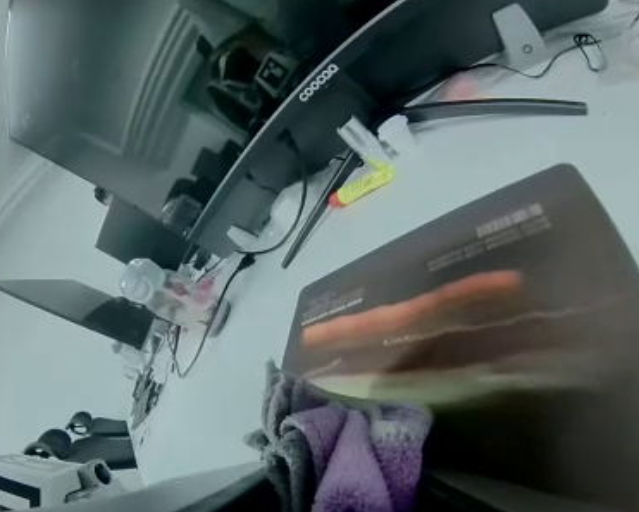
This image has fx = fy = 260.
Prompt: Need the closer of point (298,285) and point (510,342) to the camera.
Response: Measured from the camera, the closer of point (298,285) and point (510,342) is point (510,342).

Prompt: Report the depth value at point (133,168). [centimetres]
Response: Relative to the camera, point (133,168) sits at a depth of 32.3 centimeters.

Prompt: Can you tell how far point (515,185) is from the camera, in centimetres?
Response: The depth of point (515,185) is 13.7 centimeters.

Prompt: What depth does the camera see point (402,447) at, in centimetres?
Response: The estimated depth of point (402,447) from the camera is 7.1 centimeters.

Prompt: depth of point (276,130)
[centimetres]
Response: The camera is separated from point (276,130) by 26.4 centimeters.

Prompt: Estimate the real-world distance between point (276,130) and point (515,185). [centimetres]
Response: Measured in 3D, the distance from point (276,130) to point (515,185) is 21.7 centimeters.

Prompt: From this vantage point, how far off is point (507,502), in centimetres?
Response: Along the camera's viewing axis, point (507,502) is 4.0 centimeters out.

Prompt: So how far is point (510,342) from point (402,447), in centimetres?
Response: Straight-line distance, point (510,342) to point (402,447): 6.4 centimeters.

